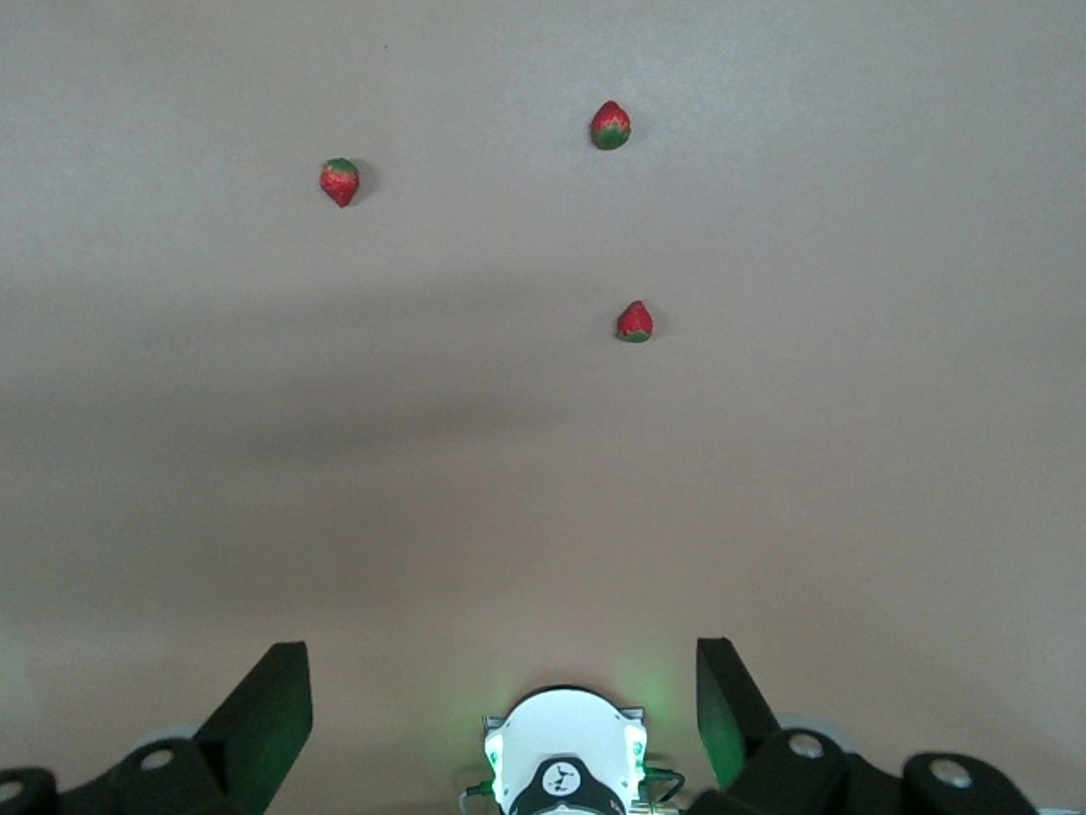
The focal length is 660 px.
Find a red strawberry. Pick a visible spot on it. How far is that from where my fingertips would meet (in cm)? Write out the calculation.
Where the fingertips would meet: at (504, 649), depth ≈ 16.4 cm
Red strawberry: at (608, 128), depth ≈ 53.6 cm
Forward = object depth - fingertip depth = 53.6 - 16.4 = 37.2 cm
Right of the fingertips ≈ 6.1 cm
Down from the fingertips ≈ -29.1 cm
Distance = sqrt(forward^2 + right^2 + down^2) = sqrt(37.2^2 + 6.1^2 + (-29.1)^2) = 47.6 cm
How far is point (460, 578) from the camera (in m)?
0.715
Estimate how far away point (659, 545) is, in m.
0.696
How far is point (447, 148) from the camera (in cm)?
56.3
